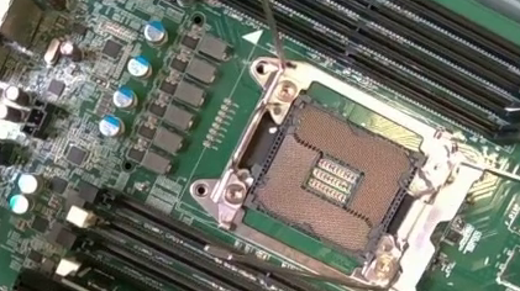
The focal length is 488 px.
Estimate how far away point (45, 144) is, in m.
0.205
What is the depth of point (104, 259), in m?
0.203
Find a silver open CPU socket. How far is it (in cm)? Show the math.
Pixel: (333, 176)
Endpoints: (242, 134), (433, 229)
Span in pixels = sqrt((433 - 242)**2 + (229 - 134)**2) = 213 px
Actual span ~ 8.6 cm
Distance from the camera = focal length * actual span / span in pixels = 488 * 8.6 / 213 = 19.7 cm
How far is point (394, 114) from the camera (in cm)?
20.1
